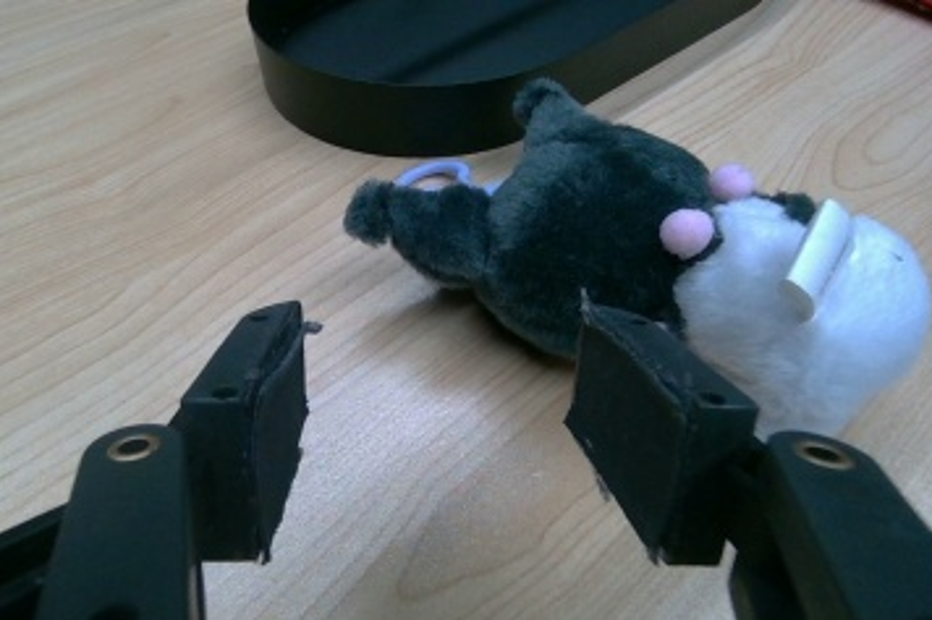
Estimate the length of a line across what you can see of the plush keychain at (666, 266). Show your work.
Physical span ≈ 14.8 cm
Edges: (432, 165), (903, 369)
Span in pixels = √((903 - 432)² + (369 - 165)²) = 513 px
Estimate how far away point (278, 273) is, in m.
0.189
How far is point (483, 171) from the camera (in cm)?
21.6
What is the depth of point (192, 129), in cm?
24.2
